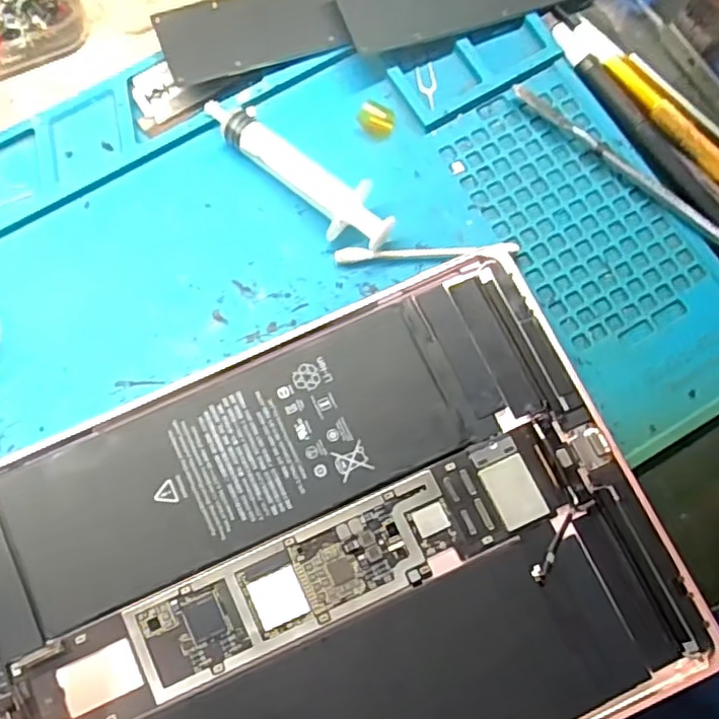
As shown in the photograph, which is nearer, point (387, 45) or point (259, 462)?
point (259, 462)

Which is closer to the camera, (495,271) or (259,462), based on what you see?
(259,462)

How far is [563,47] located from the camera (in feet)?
0.970

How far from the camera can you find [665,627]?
0.220 m

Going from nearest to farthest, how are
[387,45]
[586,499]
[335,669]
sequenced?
[335,669], [586,499], [387,45]

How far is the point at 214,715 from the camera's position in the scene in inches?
8.06

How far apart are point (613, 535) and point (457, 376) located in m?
0.081

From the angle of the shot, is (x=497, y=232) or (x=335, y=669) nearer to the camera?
(x=335, y=669)

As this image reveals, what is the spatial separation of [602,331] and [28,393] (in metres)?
0.226

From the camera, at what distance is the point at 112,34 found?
0.295 meters

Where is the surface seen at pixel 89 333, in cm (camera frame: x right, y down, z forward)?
(-10.7, -1.0, 24.8)

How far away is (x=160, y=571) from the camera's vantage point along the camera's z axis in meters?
0.219

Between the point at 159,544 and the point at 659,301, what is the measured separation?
21.6 centimetres

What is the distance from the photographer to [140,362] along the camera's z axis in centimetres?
24.6

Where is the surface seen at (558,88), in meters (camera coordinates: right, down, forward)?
(0.083, -0.113, 0.295)

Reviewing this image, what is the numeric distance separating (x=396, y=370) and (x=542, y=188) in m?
0.101

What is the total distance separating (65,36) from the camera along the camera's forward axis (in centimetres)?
28.9

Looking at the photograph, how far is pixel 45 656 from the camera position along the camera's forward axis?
0.676 ft

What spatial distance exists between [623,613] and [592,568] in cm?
1.8

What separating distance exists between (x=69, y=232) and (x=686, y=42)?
0.878 feet

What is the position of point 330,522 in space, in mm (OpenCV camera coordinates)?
(-11, 61, 227)

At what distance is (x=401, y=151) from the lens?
0.280 m

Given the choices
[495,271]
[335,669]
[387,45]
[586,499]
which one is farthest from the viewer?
[387,45]
